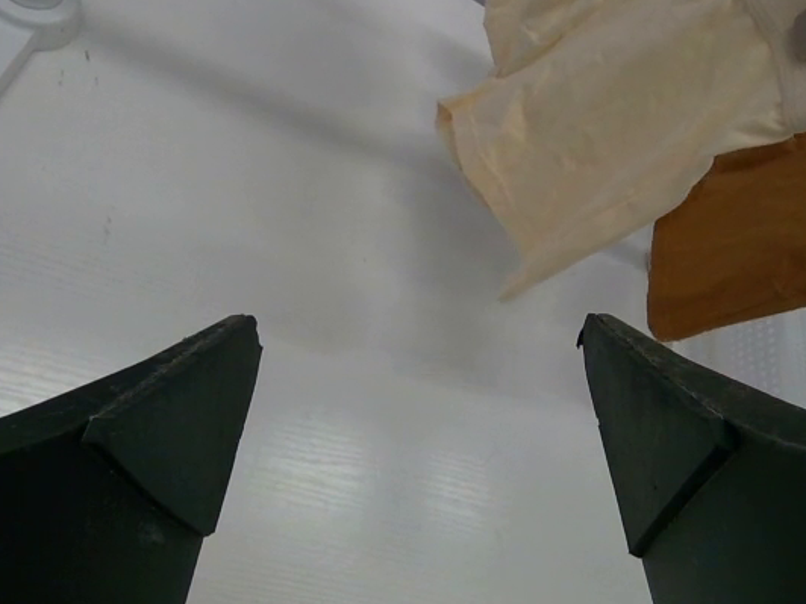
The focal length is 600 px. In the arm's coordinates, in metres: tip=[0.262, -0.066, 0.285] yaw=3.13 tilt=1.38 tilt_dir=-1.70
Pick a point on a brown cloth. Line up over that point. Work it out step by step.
Brown cloth: pixel (805, 221)
Where the gripper would land: (204, 458)
Offset right in the picture ≈ 0.298 m
Offset up in the picture ≈ 0.135 m
Picture right, in the arm's axes = (cos(yaw), sin(yaw)) = (cos(3.13), sin(3.13)) = (-1.000, 0.012)
Picture up, in the arm's axes = (-sin(yaw), cos(yaw)) = (-0.012, -1.000)
Move = offset right × picture right + offset up × picture up = 0.298 × (-1.000, 0.012) + 0.135 × (-0.012, -1.000) = (-0.300, -0.131) m
New position = tip + move = (0.262, -0.066) + (-0.300, -0.131) = (-0.038, -0.197) m
Length of the move = √((-0.300)² + (-0.131)²) = 0.327 m
Lined up before the move (within 0.02 m)? 0.327 ≥ 0.02, so no
